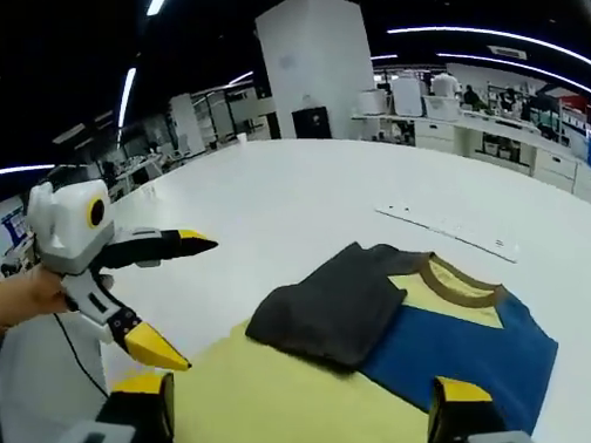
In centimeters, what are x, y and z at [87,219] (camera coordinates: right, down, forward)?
(-17.2, -1.1, 15.2)

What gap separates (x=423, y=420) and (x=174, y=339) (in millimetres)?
316

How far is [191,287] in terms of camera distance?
14.91 inches

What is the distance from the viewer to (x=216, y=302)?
335 mm

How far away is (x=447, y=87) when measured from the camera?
9.791ft

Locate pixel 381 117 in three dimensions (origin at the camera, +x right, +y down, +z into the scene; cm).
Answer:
(82.9, -105.3, 219.6)

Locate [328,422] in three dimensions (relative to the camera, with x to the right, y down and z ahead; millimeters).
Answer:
(30, 172, 161)

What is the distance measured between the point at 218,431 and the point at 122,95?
6.15 metres

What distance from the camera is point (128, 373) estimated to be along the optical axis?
231 mm

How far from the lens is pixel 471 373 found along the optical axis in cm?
16.0

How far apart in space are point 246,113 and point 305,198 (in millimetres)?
5862

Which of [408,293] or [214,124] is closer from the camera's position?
[408,293]

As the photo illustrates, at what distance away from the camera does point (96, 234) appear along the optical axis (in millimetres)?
169

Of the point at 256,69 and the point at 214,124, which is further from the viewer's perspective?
the point at 214,124

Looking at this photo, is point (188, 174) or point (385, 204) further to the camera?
point (188, 174)

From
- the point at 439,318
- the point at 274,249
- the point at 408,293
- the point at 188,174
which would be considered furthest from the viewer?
the point at 188,174

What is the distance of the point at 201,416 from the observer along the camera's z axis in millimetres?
176

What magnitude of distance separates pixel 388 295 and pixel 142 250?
0.29 m

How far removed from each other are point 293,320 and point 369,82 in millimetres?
3353

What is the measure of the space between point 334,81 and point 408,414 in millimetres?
3053

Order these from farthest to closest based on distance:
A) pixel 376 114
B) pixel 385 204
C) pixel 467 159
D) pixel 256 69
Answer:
pixel 256 69 → pixel 376 114 → pixel 467 159 → pixel 385 204

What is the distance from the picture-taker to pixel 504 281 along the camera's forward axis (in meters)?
0.26

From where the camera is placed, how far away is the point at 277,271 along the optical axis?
0.38 metres
